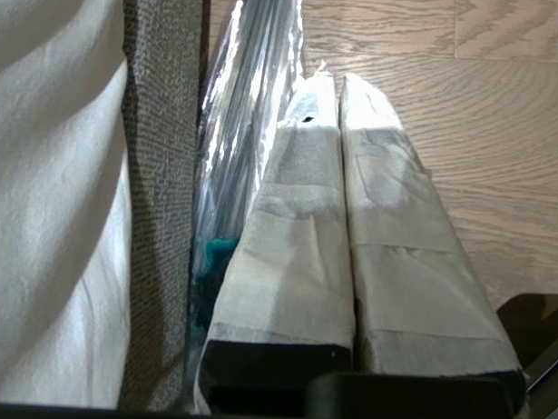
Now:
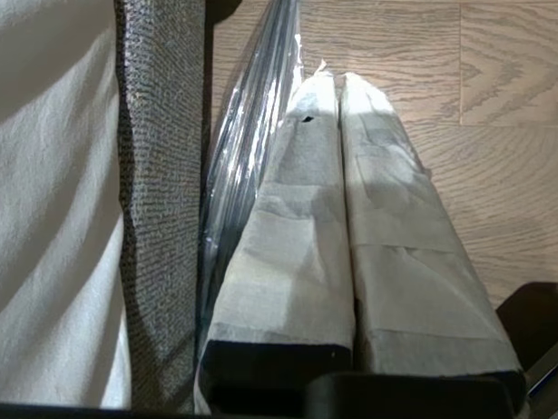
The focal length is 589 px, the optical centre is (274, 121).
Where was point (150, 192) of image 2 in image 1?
[151, 60]
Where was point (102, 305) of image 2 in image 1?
[106, 131]
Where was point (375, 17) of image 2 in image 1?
out of view
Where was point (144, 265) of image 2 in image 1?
[145, 131]
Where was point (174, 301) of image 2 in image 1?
[172, 191]
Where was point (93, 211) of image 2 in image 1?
[100, 29]
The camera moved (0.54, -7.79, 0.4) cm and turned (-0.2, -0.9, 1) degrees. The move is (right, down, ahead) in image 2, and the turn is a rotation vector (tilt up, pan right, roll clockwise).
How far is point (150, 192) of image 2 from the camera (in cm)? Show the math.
In image 1: (151, 60)
Lens distortion: small
With the camera's turn undone = (151, 60) rotated by (0.2, 0.9, -1) degrees = (160, 60)
Disparity in y = 60 − 192 = -132 px
Pixels from centre = 60 − 121 = -61 px
Depth = (focal length × move down − pixels from centre × move ahead) ÷ disparity = (589 × (-7.79) − (-61) × 0.4) ÷ (-132) = (-4588.31 − (-24.4)) ÷ (-132) = -4563.91 ÷ (-132) = 34.6 cm
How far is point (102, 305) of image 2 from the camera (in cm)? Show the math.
In image 1: (106, 131)
Lens distortion: small
With the camera's turn undone = (106, 131) rotated by (0.2, 0.9, -1) degrees = (116, 132)
Disparity in y = 132 − 305 = -173 px
Pixels from centre = 132 − 121 = 11 px
Depth = (focal length × move down − pixels from centre × move ahead) ÷ disparity = (589 × (-7.79) − 11 × 0.4) ÷ (-173) = (-4588.31 − 4.4) ÷ (-173) = -4592.71 ÷ (-173) = 26.5 cm
